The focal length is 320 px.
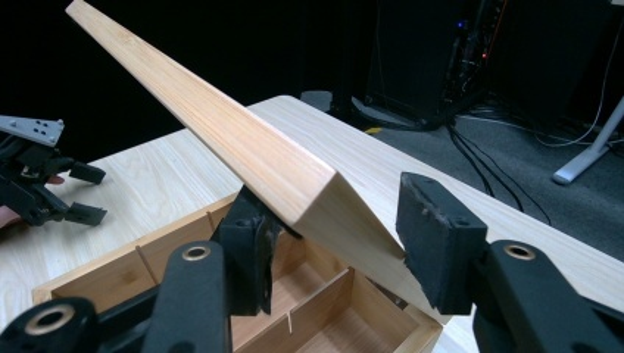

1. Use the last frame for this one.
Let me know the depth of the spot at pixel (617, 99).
5 feet
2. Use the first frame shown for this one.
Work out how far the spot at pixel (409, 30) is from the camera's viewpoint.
5 feet
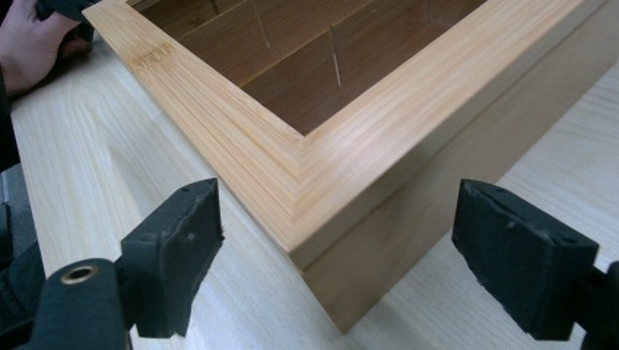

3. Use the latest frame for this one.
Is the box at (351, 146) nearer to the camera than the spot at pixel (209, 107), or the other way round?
the box at (351, 146)
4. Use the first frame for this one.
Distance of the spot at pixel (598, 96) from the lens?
6 feet
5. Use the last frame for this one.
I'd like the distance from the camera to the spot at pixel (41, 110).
1 foot
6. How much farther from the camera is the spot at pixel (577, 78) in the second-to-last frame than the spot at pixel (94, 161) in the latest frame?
4 feet
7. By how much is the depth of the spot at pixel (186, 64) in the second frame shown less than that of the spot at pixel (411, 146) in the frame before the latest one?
5 feet
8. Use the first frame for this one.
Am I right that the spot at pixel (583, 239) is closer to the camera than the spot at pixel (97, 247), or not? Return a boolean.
false
